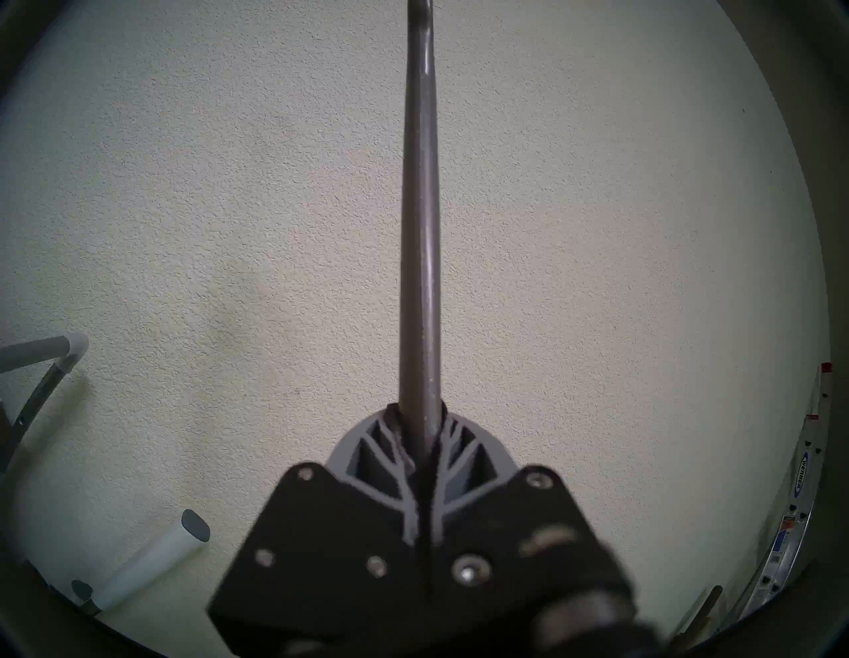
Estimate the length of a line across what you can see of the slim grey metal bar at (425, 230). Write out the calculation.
Actual size ~ 1.4 cm
Endpoints: (401, 230), (439, 230)
Size in the image = 439 - 401 = 38 px
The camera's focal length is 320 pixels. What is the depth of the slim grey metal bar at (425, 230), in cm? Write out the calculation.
Distance from the camera = focal length * actual size / size in the image = 320 * 1.4 / 38 = 11.8 cm
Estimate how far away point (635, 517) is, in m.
0.435
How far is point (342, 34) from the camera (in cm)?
28.4
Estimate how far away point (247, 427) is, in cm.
26.5
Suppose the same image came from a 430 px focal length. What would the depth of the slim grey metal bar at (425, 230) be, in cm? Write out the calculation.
Distance from the camera = focal length * actual size / size in the image = 430 * 1.4 / 38 = 15.8 cm
